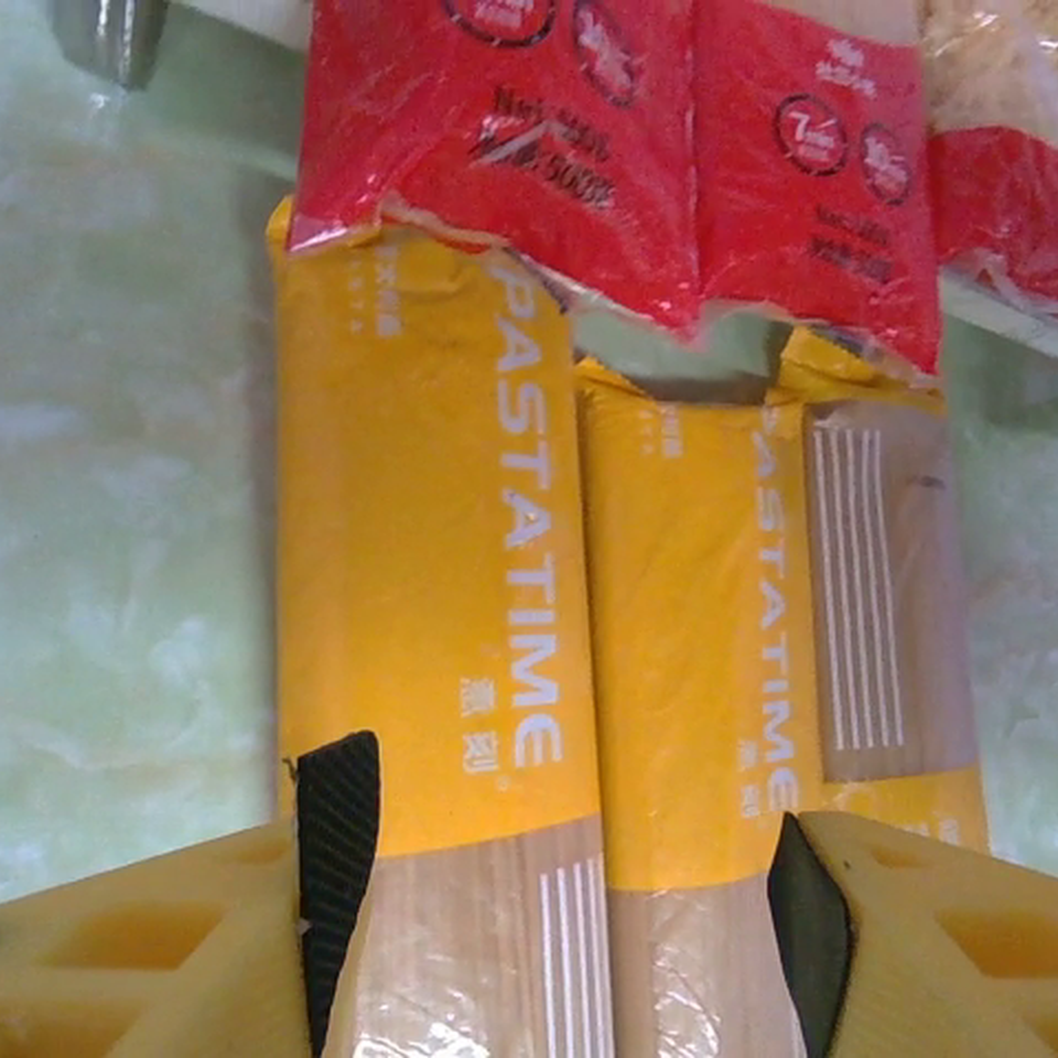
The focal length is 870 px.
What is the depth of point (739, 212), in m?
0.195
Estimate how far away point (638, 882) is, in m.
0.234
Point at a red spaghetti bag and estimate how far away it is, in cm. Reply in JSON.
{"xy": [521, 122], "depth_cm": 14.7}
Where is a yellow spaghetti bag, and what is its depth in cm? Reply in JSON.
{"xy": [433, 594], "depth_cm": 20.4}
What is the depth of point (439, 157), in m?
0.145
